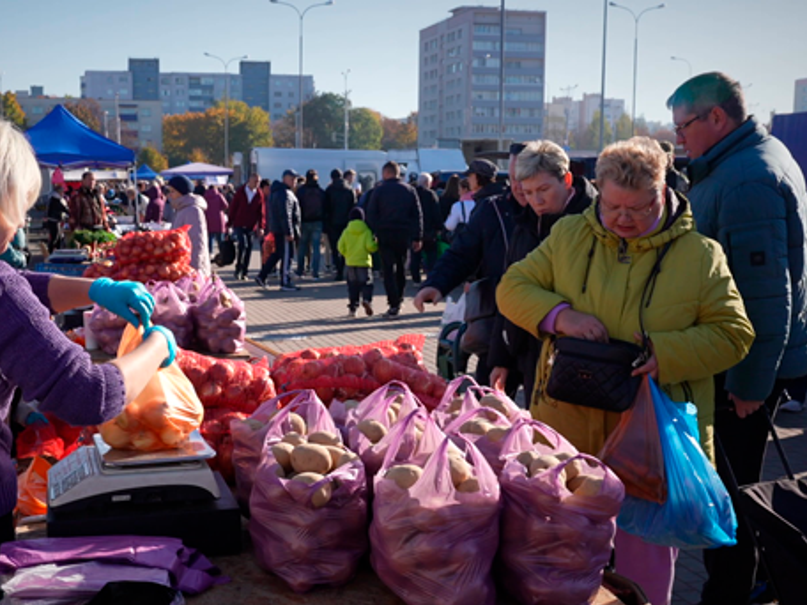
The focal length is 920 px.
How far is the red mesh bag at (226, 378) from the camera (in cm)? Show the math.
Edges: (176, 365), (270, 375)
Real span ≈ 36.5 cm
Span in the image = sqrt((270 - 176)^2 + (375 - 365)^2) = 95 px
Distance = focal length * real span / span in the image = 920 * 36.5 / 95 = 353.5 cm
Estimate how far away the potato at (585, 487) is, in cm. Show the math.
Edges: (566, 485), (603, 485)
Real span ≈ 8.8 cm
Span in the image = 603 - 566 = 37 px
Distance = focal length * real span / span in the image = 920 * 8.8 / 37 = 218.8 cm
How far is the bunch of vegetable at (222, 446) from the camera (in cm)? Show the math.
Edges: (242, 412), (228, 484)
Real span ≈ 26.4 cm
Span in the image = sqrt((242 - 228)^2 + (484 - 412)^2) = 73 px
Distance = focal length * real span / span in the image = 920 * 26.4 / 73 = 332.7 cm
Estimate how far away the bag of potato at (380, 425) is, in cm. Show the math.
Edges: (406, 384), (355, 453)
Real span ≈ 24.9 cm
Span in the image = sqrt((406 - 355)^2 + (453 - 384)^2) = 86 px
Distance = focal length * real span / span in the image = 920 * 24.9 / 86 = 266.4 cm
